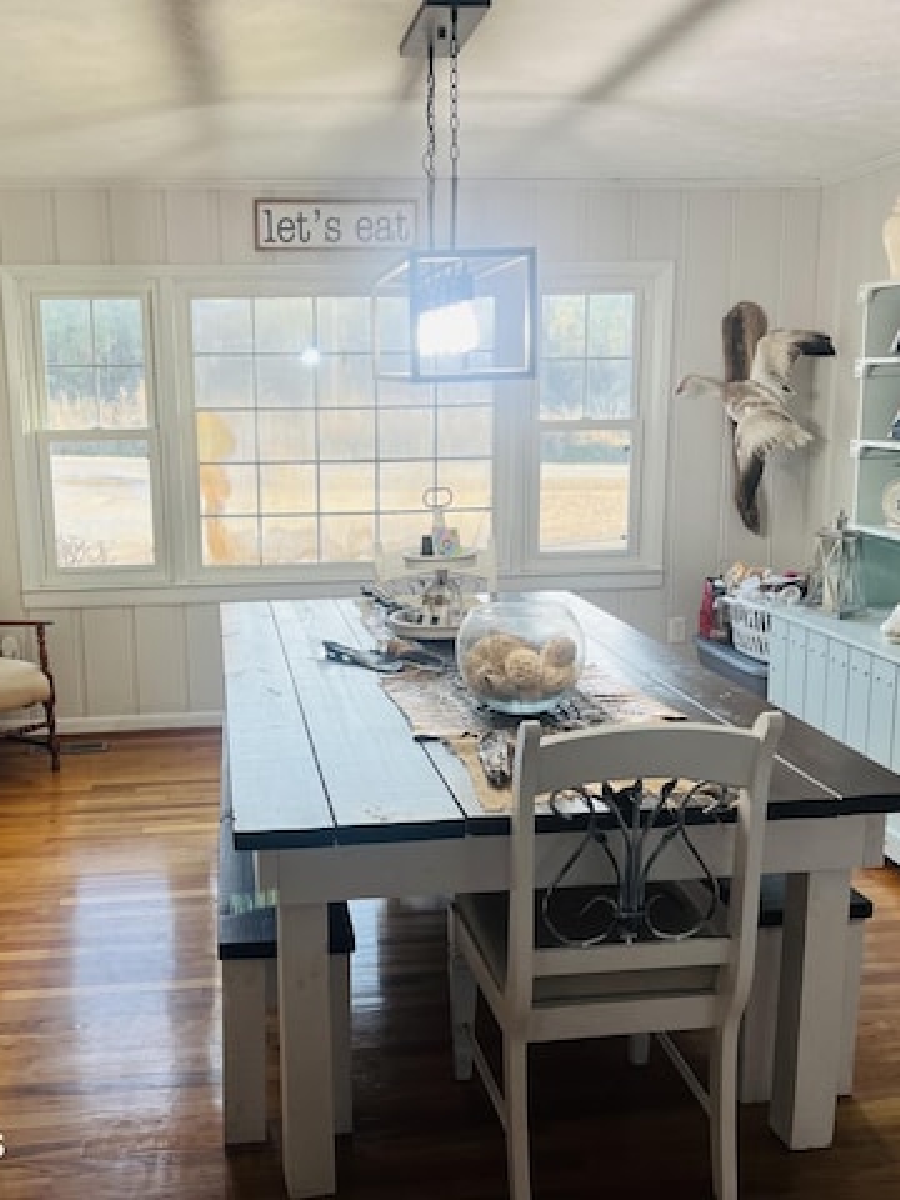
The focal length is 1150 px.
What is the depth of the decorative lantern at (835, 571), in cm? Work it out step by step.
Edges: (838, 514), (845, 616)
Actual size ≈ 37.8 cm
Size in the image = √((845 − 838)² + (616 − 514)²) = 102 px
Depth = focal length × actual size ÷ size in the image = 1150 × 37.8 ÷ 102 = 426.2 cm
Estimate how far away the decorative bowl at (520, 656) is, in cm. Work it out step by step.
Edges: (455, 656), (584, 656)
Actual size ≈ 28.0 cm
Size in the image = 584 − 455 = 129 px
Depth = focal length × actual size ÷ size in the image = 1150 × 28.0 ÷ 129 = 249.6 cm
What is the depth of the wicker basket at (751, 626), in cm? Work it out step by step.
Edges: (748, 600), (748, 657)
Actual size ≈ 24.1 cm
Size in the image = 657 − 600 = 57 px
Depth = focal length × actual size ÷ size in the image = 1150 × 24.1 ÷ 57 = 486.2 cm
